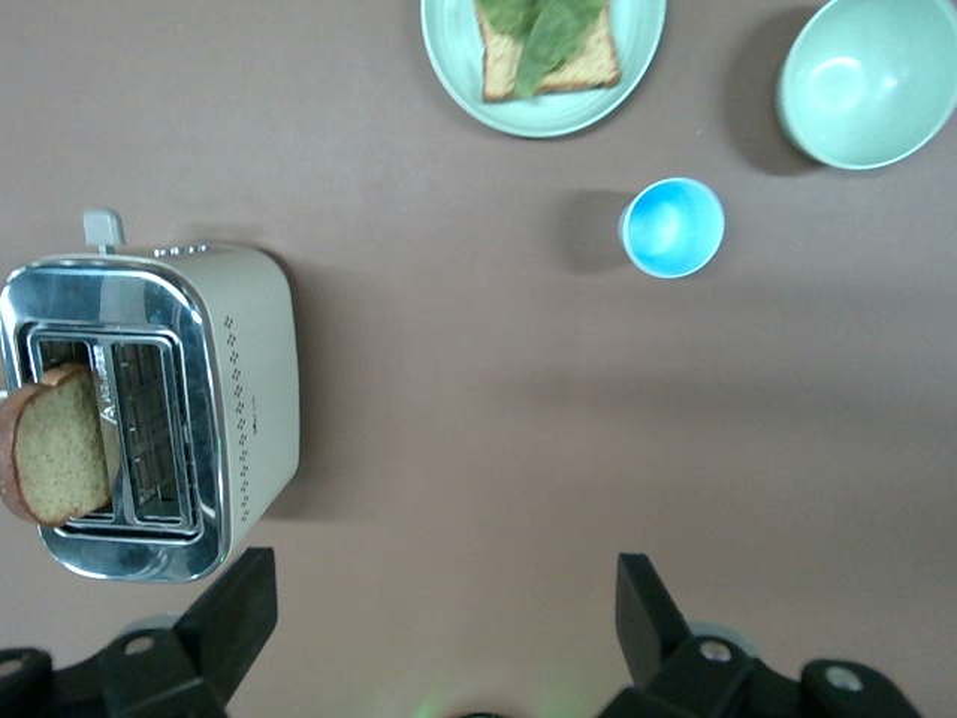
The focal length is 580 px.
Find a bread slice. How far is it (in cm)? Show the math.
Pixel: (57, 461)
Endpoints: (41, 381), (58, 525)
Size in pixels = sqrt((58 - 41)^2 + (525 - 381)^2) = 145 px
True size: about 10.1 cm
Depth = focal length * true size / size in pixels = 580 * 10.1 / 145 = 40.4 cm
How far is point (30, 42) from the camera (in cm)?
51.2
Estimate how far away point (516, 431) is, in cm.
58.8
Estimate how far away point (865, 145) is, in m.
0.479
